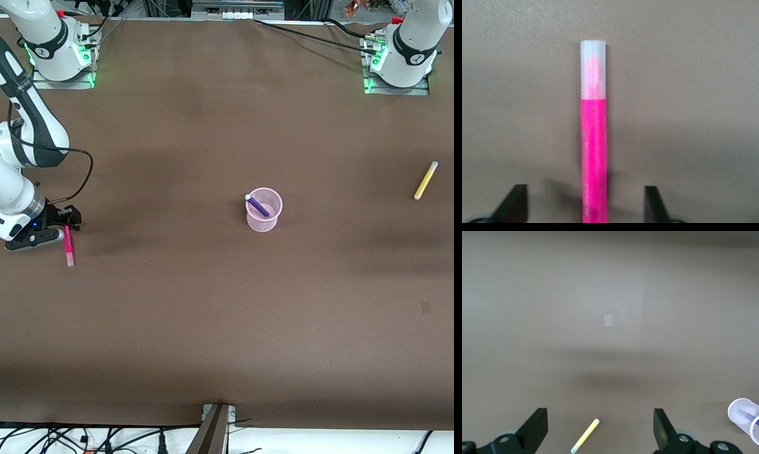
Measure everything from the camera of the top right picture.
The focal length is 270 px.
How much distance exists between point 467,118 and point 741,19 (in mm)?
188

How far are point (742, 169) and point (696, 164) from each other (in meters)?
0.029

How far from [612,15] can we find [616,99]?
2.08 inches

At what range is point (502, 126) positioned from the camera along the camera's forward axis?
0.586 feet

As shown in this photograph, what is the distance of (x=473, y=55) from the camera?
173mm

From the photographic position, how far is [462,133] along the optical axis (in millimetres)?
181

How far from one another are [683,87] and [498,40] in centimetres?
12.2

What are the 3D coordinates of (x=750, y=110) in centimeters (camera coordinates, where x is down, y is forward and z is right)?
(-0.1, 17.0, 8.9)

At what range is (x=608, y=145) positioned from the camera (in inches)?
6.97

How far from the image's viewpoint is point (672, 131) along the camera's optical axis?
174 mm

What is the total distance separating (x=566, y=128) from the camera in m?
0.177

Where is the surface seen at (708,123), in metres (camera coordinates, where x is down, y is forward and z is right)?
(0.007, 0.172, 0.062)

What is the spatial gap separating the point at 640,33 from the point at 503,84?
0.095 m

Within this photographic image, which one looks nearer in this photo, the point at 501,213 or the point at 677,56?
the point at 501,213

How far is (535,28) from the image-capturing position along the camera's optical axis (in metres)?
0.169

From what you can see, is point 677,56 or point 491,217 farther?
point 677,56

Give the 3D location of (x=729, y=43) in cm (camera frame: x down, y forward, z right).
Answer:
(-4.2, 16.5, 7.4)

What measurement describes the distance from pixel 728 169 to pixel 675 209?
4.4 cm

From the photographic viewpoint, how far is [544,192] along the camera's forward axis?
7.22 inches

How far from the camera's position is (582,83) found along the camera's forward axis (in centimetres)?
16.8

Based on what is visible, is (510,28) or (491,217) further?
(510,28)
